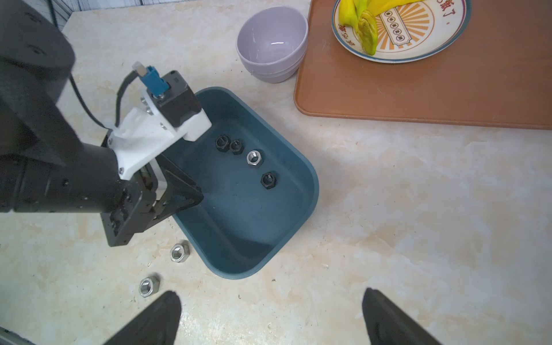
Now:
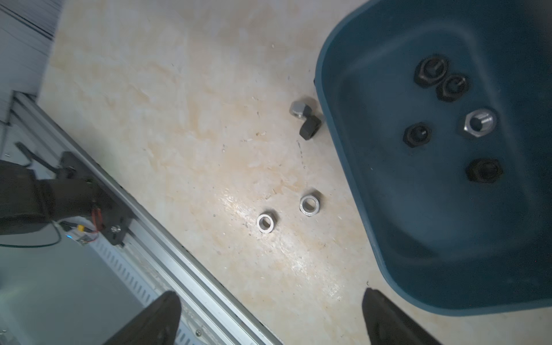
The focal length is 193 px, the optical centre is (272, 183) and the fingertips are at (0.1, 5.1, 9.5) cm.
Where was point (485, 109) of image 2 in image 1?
[253, 150]
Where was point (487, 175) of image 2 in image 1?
[268, 182]
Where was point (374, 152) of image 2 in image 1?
[212, 197]
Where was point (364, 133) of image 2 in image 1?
[203, 187]
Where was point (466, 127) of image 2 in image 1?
[248, 162]
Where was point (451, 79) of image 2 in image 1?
[233, 143]
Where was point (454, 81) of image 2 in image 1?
[235, 143]
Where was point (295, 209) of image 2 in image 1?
[172, 263]
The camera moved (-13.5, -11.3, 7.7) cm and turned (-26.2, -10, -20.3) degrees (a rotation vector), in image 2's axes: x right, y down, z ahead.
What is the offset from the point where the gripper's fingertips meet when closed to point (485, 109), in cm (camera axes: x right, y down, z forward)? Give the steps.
Match in image 1: (253, 150)
Lens distortion: small
With the camera's turn undone = (253, 150) rotated by (26.2, 10, 20.3) degrees = (320, 45)
Shift in x = 320 - 485 = -165 px
Pixels from centre = 320 - 272 = 48 px
Depth = (focal length × move right - pixels from centre × move ahead) / shift = (193 × (-13.5) - 48 × 7.7) / (-165) = (-2605.5 - 369.6) / (-165) = -2975.1 / (-165) = 18.0 cm
Right of the camera ≈ 19.9 cm
Down from the camera ≈ -6.5 cm
From the fingertips = (right, down, depth) - fingertips = (19.9, -6.5, 18.0) - (0.1, 5.1, 9.5) = (19.8, -11.6, 8.5) cm
Between the fingers? no
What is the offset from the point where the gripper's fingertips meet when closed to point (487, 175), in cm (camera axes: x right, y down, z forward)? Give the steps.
Match in image 1: (268, 182)
Lens distortion: small
With the camera's turn undone = (268, 182) rotated by (26.2, 10, 20.3) degrees = (321, 93)
Shift in x = 321 - 487 = -166 px
Pixels from centre = 321 - 272 = 49 px
Depth = (focal length × move right - pixels from centre × move ahead) / shift = (193 × (-13.5) - 49 × 7.7) / (-166) = (-2605.5 - 377.3) / (-166) = -2982.8 / (-166) = 18.0 cm
Right of the camera = (x - centre x) × depth / focal length = (487 - 272) × 18.0 / 193 = 20.1 cm
Down from the camera = (y - centre y) × depth / focal length = (175 - 183) × 18.0 / 193 = -0.7 cm
From the fingertips = (right, down, depth) - fingertips = (20.1, -0.7, 18.0) - (0.1, 5.1, 9.5) = (20.0, -5.8, 8.5) cm
Between the fingers? no
